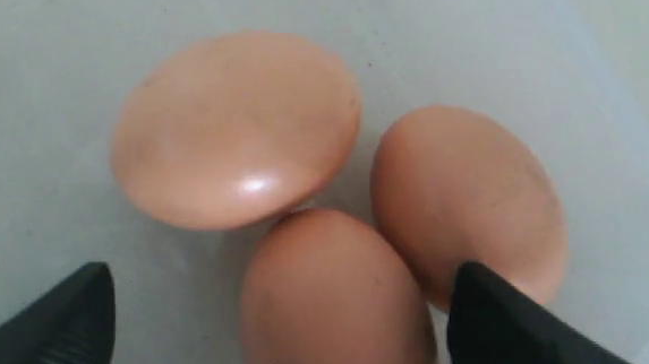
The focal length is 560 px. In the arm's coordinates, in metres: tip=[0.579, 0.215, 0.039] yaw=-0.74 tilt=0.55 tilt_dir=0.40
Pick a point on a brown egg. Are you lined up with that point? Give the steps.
Brown egg: at (242, 126)
Going straight down, the gripper lands at: (292, 302)
Gap right in the picture: about -0.014 m
Gap up in the picture: about 0.036 m
Picture right, in the arm's axes = (cos(yaw), sin(yaw)) = (cos(-0.74), sin(-0.74)) = (0.738, -0.674)
Picture up, in the arm's axes = (-sin(yaw), cos(yaw)) = (0.674, 0.738)
Move = gap right * picture right + gap up * picture up = -0.014 * (0.738, -0.674) + 0.036 * (0.674, 0.738) = (0.014, 0.036) m
Goal = tip + move = (0.579, 0.215) + (0.014, 0.036) = (0.593, 0.251) m
Length of the move = sqrt(0.014^2 + 0.036^2) = 0.039 m
Lined up (within 0.02 m)? 0.039 >= 0.02, so no
